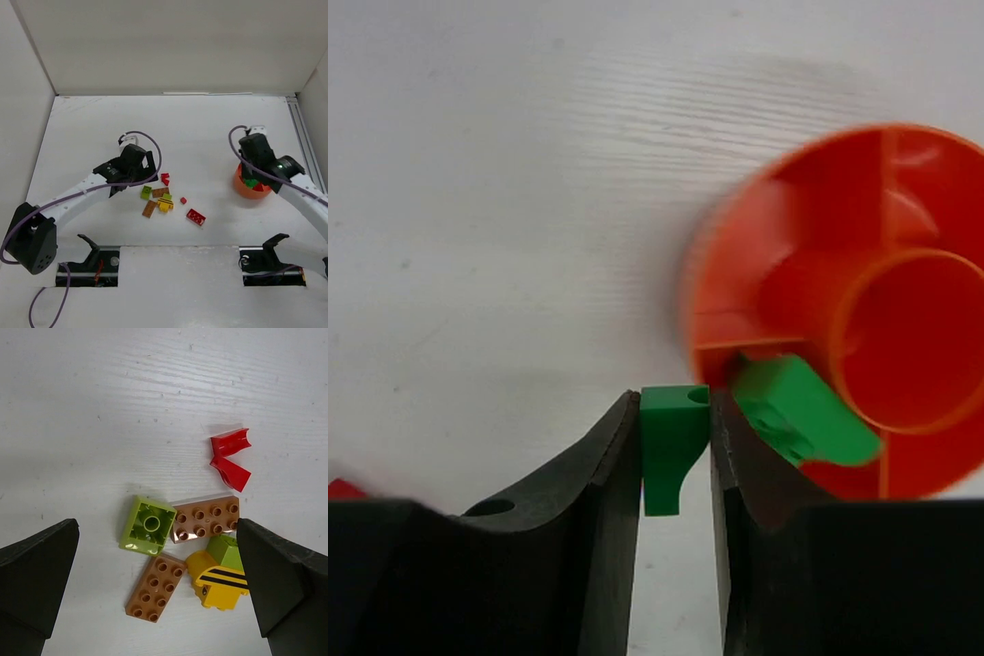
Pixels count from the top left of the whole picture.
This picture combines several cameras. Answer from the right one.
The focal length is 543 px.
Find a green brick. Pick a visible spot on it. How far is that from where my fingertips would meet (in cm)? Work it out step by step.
Where the fingertips would meet: pixel (677, 401), depth ≈ 14.9 cm
Green brick: pixel (670, 458), depth ≈ 14.3 cm
Ahead = object depth - fingertip depth = 14.3 - 14.9 = -0.6 cm
Right of the fingertips ≈ -0.2 cm
Down from the fingertips ≈ 1.4 cm
Total distance = √(ahead² + right² + down²) = √((-0.6)² + (-0.2)² + 1.4²) = 1.5 cm
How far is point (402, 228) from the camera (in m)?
0.26
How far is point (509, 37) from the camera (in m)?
0.25
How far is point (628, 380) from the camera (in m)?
0.29
